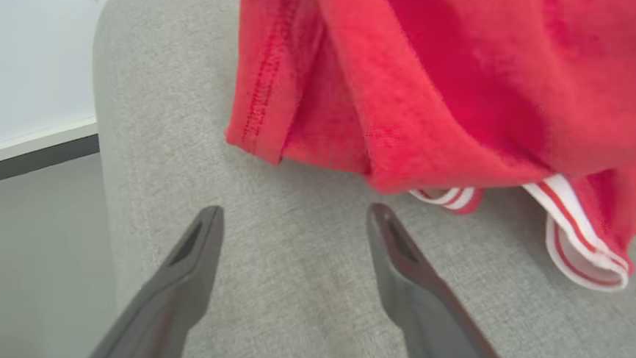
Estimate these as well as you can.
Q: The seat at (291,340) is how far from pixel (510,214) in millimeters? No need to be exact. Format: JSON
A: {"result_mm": 102}
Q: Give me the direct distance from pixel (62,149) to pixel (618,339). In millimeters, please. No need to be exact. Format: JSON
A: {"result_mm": 677}
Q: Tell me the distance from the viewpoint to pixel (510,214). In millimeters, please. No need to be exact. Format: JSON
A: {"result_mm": 148}
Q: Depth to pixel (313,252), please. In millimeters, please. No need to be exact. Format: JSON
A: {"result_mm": 144}
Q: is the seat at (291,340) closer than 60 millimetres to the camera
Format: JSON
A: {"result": false}
